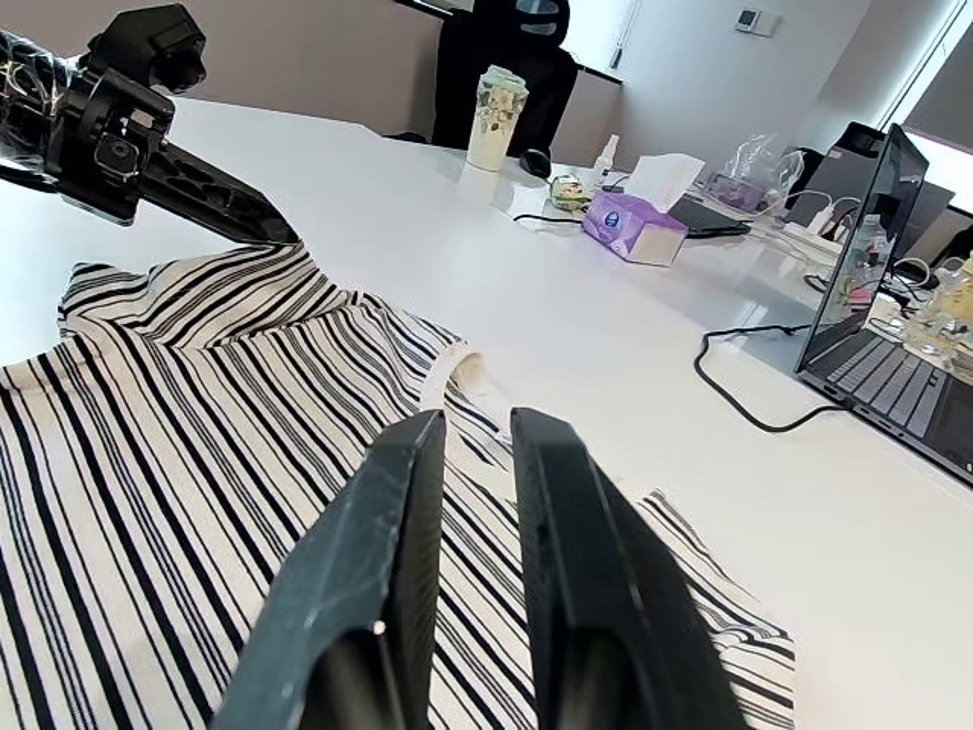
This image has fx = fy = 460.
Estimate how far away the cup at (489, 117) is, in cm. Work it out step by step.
Actual size ≈ 7.3 cm
Edges: (475, 113), (514, 126)
Size in the image = √((514 - 475)² + (126 - 113)²) = 41 px
Depth = focal length · actual size / size in the image = 460 · 7.3 / 41 = 81.9 cm
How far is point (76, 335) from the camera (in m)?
0.247
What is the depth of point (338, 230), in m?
0.490
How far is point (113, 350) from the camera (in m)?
0.248
